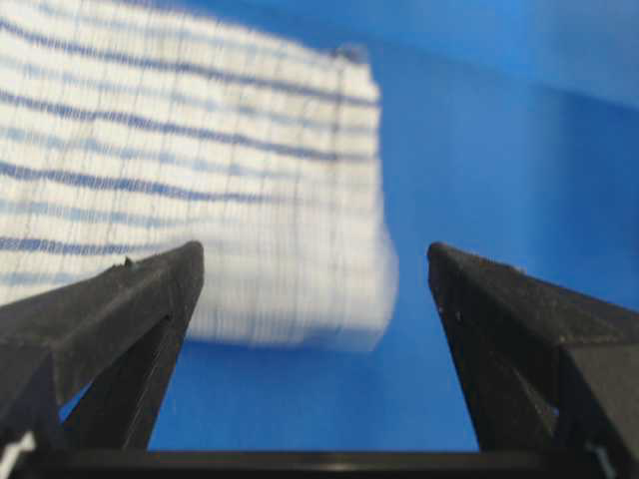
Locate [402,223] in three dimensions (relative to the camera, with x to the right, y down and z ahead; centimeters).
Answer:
(4.1, -0.5, 27.5)

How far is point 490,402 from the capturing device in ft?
0.42

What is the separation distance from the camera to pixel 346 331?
0.782 ft

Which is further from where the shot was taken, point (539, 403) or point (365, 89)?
point (365, 89)

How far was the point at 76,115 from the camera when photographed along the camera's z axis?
0.756ft

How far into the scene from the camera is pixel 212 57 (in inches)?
10.26

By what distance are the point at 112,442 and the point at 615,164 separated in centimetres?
29.3

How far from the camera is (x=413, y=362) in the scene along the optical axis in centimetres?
25.7

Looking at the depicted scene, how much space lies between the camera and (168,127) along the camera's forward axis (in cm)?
24.5

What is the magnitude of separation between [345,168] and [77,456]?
180 mm

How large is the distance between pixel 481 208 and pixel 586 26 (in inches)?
5.55

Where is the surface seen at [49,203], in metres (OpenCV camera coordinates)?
(-0.089, -0.011, 0.217)

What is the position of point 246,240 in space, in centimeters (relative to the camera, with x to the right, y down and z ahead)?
(-2.3, 0.2, 23.8)

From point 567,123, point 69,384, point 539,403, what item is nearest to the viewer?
point 69,384

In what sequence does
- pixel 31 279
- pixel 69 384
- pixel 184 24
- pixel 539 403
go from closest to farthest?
1. pixel 69 384
2. pixel 539 403
3. pixel 31 279
4. pixel 184 24

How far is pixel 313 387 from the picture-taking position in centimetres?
24.1

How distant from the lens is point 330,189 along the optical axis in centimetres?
25.7

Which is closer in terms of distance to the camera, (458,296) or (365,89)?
(458,296)

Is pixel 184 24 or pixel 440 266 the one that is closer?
pixel 440 266

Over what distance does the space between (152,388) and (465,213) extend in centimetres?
19.0

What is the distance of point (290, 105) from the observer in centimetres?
26.4

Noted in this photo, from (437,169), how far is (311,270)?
8.8 centimetres

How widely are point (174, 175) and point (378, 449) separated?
0.434ft
